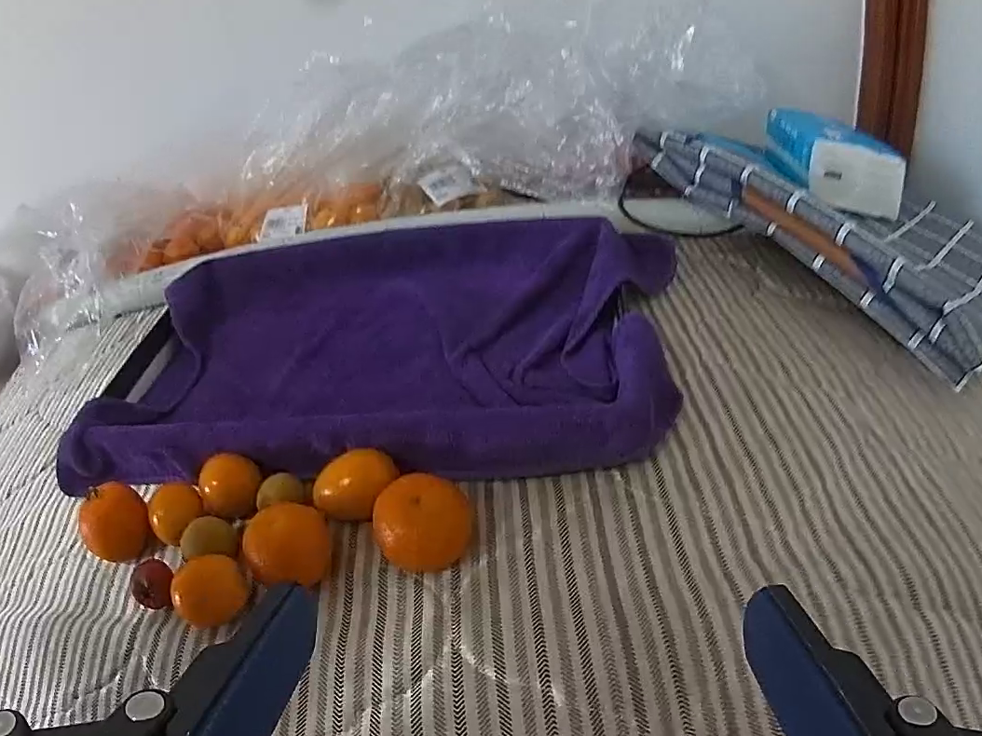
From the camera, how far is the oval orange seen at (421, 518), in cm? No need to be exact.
23cm
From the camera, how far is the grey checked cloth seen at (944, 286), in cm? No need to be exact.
30cm
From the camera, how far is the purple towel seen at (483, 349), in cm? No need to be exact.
33cm
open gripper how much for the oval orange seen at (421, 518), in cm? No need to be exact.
4cm
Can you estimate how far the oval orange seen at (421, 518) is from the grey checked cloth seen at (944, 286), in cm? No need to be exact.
35cm
